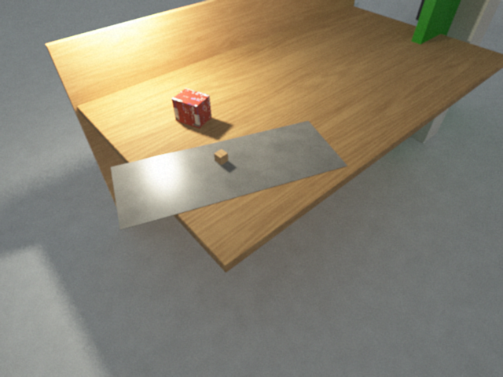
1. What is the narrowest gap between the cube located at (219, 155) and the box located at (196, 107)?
16 centimeters
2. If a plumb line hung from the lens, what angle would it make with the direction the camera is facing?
44°
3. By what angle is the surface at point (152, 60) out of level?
90°
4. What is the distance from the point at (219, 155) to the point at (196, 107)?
19 centimeters
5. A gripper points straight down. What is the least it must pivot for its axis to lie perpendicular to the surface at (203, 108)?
90°
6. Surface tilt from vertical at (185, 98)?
88°
